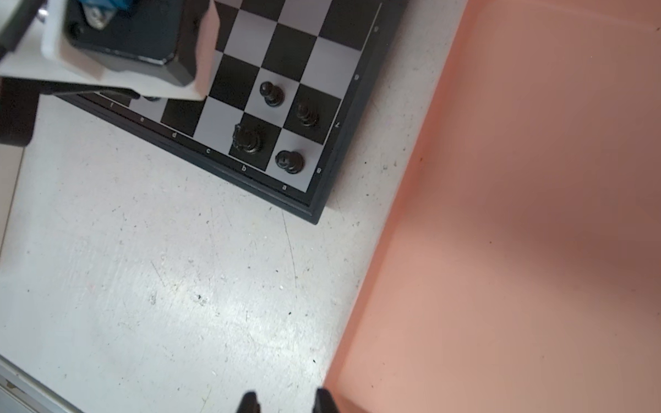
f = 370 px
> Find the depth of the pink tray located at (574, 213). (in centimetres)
Approximately 21.7 cm.
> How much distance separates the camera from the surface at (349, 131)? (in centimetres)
Approximately 21.5 cm.
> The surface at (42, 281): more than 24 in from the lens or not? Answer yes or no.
No.
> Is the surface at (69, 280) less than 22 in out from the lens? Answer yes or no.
Yes.
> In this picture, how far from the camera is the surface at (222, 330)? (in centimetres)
Approximately 24.9 cm.
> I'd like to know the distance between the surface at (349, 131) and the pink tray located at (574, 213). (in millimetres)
Approximately 127 mm.
